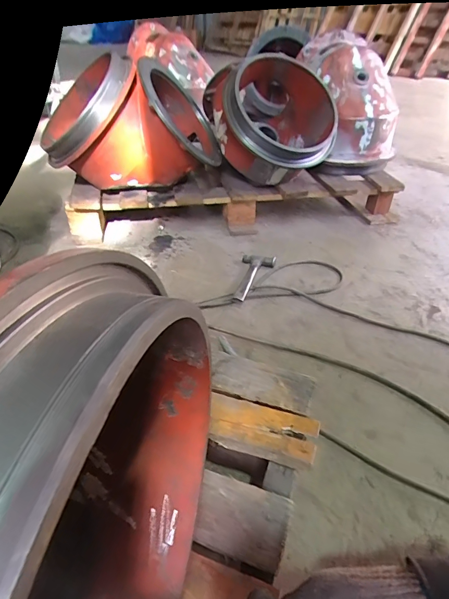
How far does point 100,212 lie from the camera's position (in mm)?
1134

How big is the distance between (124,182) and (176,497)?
0.91 meters

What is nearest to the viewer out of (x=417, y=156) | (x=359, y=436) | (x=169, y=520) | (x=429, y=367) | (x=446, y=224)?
(x=169, y=520)

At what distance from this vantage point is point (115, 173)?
104.5 centimetres

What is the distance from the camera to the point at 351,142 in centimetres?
119.8

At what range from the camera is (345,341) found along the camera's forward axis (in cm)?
79.8

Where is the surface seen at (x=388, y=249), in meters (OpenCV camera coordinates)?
(0.470, -0.142, 1.080)

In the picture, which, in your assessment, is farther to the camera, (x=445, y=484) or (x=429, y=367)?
(x=429, y=367)

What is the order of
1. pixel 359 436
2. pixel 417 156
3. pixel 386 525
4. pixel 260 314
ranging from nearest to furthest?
pixel 386 525
pixel 359 436
pixel 260 314
pixel 417 156

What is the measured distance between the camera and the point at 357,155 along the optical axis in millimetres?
1199

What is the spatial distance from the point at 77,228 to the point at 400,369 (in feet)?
3.08

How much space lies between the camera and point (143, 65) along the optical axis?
1.06 meters

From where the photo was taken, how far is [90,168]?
104.8 cm

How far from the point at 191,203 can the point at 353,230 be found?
512 mm

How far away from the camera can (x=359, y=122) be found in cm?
119.2

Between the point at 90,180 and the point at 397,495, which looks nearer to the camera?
the point at 397,495

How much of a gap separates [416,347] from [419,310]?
0.13 m

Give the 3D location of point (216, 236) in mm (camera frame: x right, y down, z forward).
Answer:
(-25, -199, 1185)

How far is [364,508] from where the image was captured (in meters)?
0.54

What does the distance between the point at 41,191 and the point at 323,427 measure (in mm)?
1298

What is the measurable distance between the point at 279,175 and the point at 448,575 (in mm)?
1038

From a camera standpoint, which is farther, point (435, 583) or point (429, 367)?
point (429, 367)

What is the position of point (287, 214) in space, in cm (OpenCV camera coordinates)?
(22.1, -30.0, 132.9)
